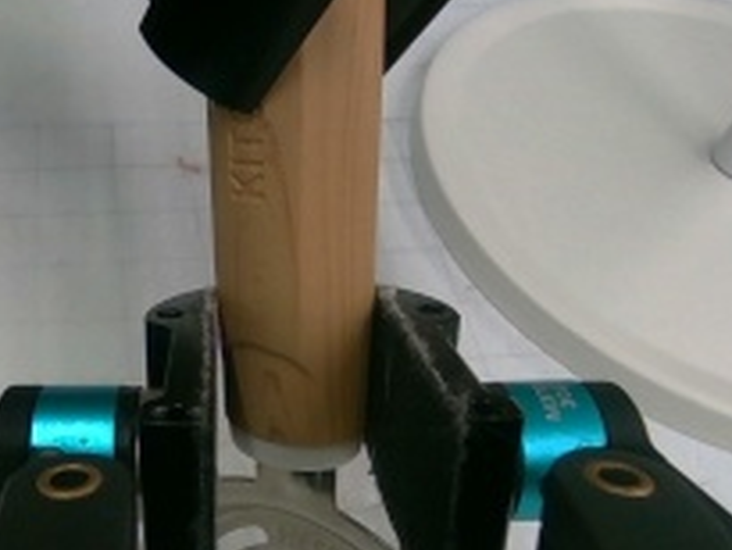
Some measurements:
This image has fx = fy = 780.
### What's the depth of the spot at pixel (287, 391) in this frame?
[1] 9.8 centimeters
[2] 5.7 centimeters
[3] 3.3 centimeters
[1]

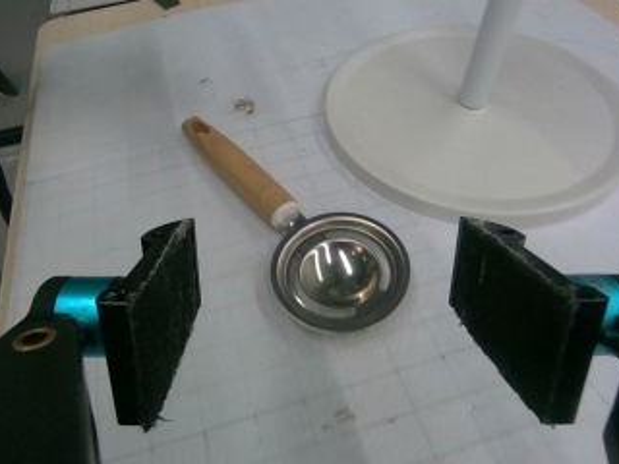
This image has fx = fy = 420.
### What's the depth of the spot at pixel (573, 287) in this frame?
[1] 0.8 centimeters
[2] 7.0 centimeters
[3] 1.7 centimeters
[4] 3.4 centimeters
[2]

